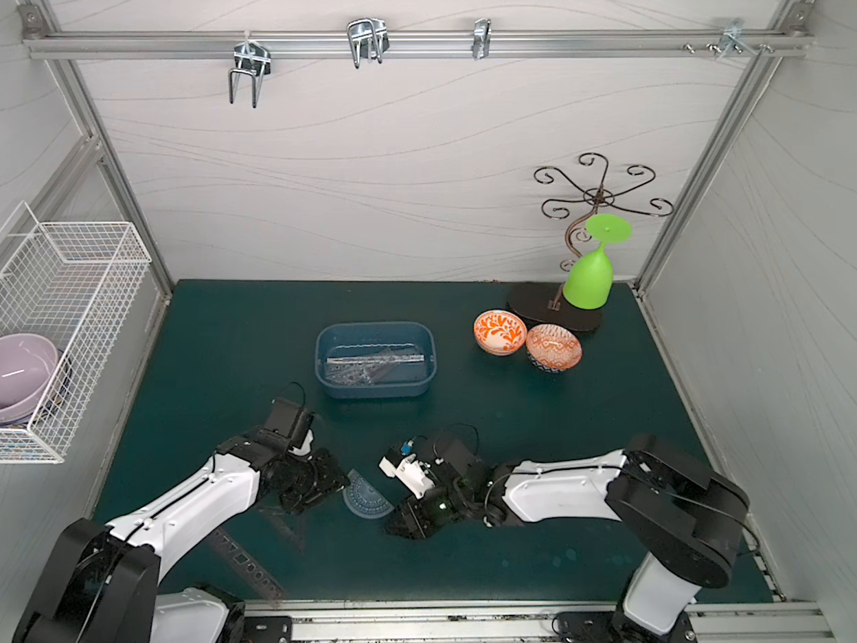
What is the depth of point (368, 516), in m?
0.875
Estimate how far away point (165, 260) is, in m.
1.207
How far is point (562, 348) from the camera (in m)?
1.090
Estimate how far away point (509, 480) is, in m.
0.665
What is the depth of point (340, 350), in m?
1.096
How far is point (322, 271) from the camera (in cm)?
122.2
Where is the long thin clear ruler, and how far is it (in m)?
(367, 359), 1.076 m
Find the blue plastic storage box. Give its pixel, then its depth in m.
(353, 359), 1.078 m
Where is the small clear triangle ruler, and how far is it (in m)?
(294, 525), 0.868 m
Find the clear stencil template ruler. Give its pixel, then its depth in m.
(363, 370), 1.064 m
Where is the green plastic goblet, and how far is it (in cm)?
(590, 281), 92.8 cm
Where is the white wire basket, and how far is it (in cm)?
(50, 297), 77.4 cm
